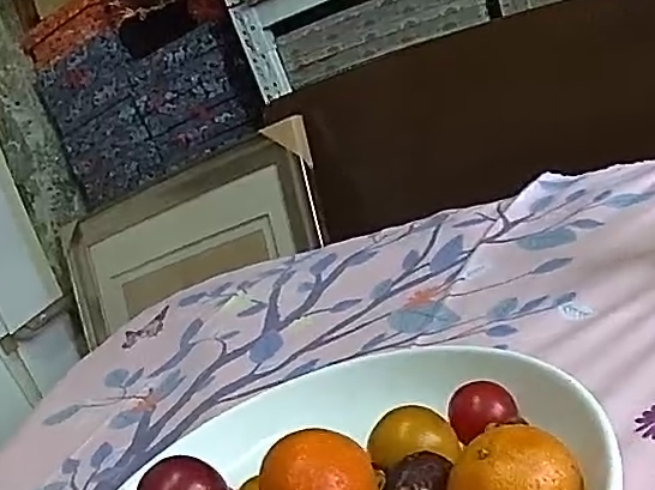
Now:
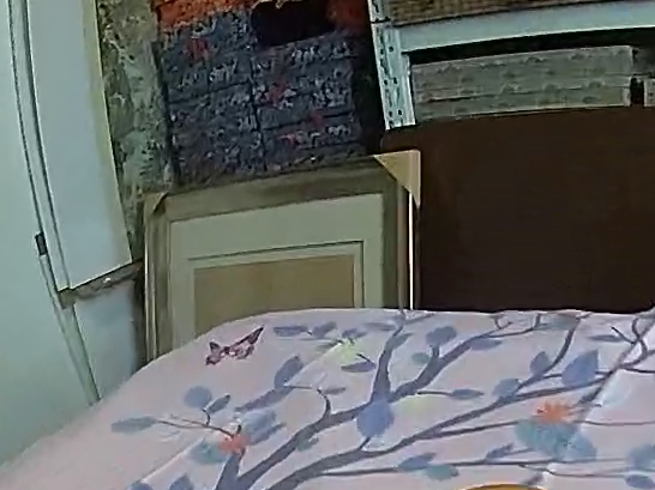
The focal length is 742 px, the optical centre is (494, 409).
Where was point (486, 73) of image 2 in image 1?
[347, 27]
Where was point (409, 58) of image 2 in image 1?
[271, 31]
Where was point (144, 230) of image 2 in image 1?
[67, 262]
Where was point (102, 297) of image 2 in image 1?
[42, 335]
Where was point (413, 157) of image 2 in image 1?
[296, 123]
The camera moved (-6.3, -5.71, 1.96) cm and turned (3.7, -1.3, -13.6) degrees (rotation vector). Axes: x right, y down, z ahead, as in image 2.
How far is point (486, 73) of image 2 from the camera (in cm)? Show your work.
Same point in image 1: (347, 27)
Lens distortion: too large to triangulate
Depth: about 120.9 cm
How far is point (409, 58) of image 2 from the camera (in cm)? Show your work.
Same point in image 1: (271, 31)
Lens distortion: too large to triangulate
Depth: about 123.6 cm
